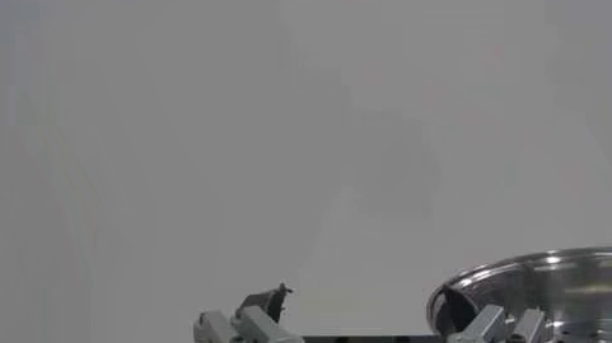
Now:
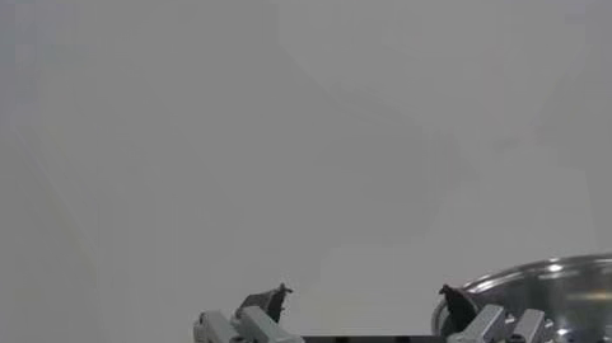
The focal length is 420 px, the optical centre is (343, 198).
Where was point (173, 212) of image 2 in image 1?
[168, 194]
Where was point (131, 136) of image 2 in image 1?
[126, 115]
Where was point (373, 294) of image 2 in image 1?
[367, 282]
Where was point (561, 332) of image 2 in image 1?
[556, 324]
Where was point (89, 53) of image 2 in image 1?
[85, 28]
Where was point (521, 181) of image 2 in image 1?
[519, 173]
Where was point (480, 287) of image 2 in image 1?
[476, 277]
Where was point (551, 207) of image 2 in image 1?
[549, 200]
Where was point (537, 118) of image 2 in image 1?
[539, 110]
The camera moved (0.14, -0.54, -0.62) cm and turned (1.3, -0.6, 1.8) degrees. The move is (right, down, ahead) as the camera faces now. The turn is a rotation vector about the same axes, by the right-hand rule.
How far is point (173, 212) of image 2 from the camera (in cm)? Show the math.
In image 1: (168, 194)
Lens distortion: small
With the camera's turn undone = (168, 194) rotated by (-1.3, 0.6, -1.8) degrees = (173, 209)
Disparity in y = 209 - 212 = -3 px, too small to triangulate
Depth ≈ 60.0 cm
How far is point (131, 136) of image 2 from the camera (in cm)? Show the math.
In image 1: (126, 115)
Lens distortion: small
With the camera's turn undone = (126, 115) rotated by (-1.3, 0.6, -1.8) degrees = (130, 132)
Disparity in y = 132 - 136 = -4 px, too small to triangulate
Depth ≈ 58.5 cm
